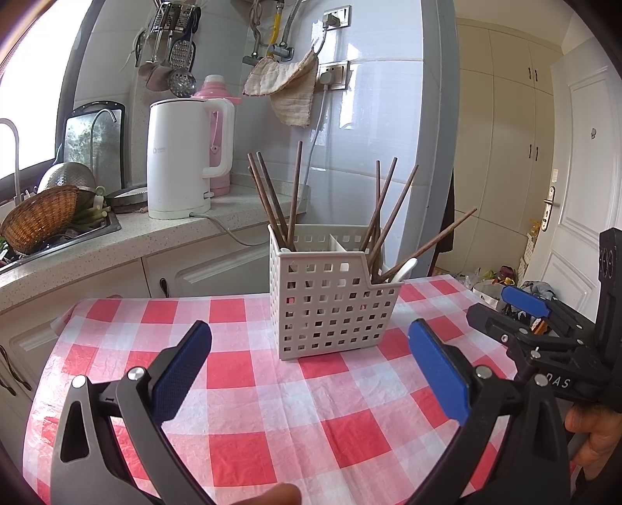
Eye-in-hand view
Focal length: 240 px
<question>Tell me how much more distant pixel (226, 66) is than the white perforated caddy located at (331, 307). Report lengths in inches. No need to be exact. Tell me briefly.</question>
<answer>I'd say 15 inches.</answer>
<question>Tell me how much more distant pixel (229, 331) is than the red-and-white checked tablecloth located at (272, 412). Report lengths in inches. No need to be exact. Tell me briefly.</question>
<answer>I'd say 4 inches.</answer>
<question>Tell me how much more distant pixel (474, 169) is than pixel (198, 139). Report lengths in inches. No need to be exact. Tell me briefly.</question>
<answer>I'd say 50 inches.</answer>
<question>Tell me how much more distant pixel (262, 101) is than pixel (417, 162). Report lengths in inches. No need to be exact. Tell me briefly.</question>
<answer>I'd say 8 inches.</answer>
